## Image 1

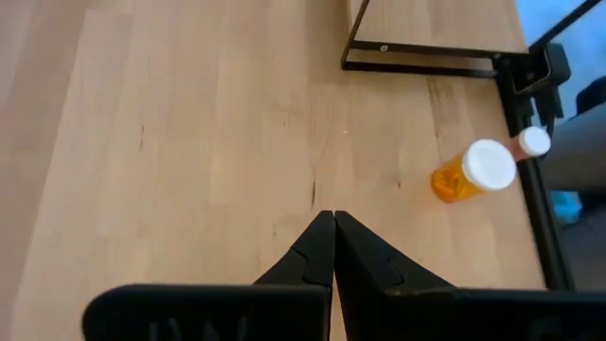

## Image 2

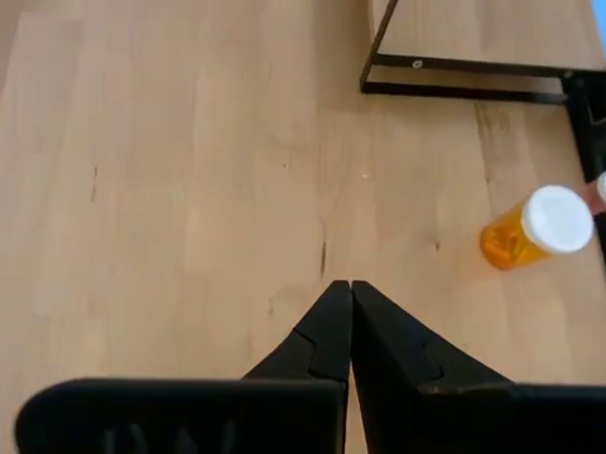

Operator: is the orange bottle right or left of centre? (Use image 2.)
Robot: right
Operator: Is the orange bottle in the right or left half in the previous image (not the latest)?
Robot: right
